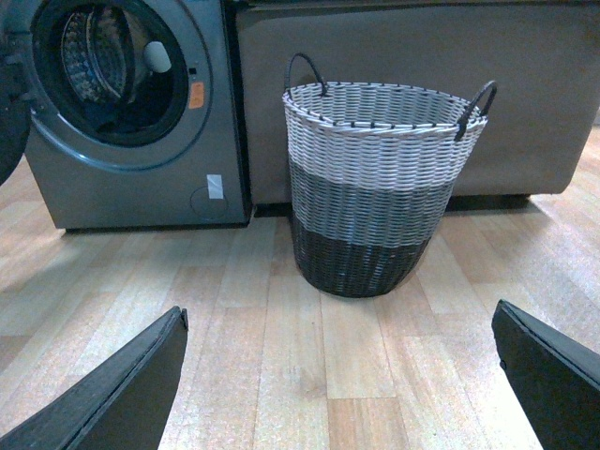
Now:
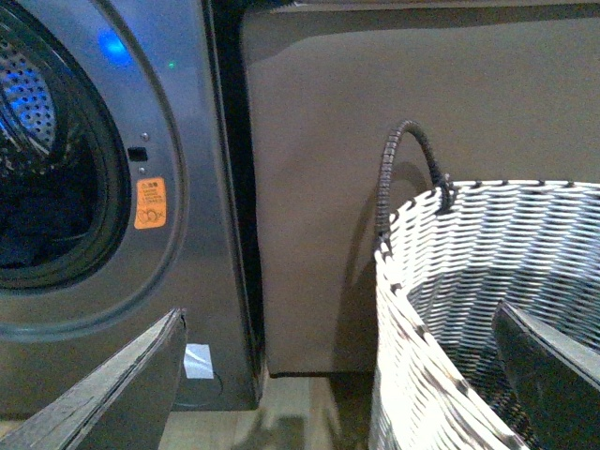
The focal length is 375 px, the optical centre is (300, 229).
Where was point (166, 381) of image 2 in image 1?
on the gripper
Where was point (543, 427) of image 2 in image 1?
on the gripper
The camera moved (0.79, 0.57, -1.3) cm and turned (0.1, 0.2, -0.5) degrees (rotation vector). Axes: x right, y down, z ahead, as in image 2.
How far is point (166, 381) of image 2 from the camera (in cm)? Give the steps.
In image 1: it moves with the camera, so can't triangulate
Depth by eye: about 9.0 cm
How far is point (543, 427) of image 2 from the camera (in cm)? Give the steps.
In image 1: it moves with the camera, so can't triangulate
Depth by eye: about 8.1 cm
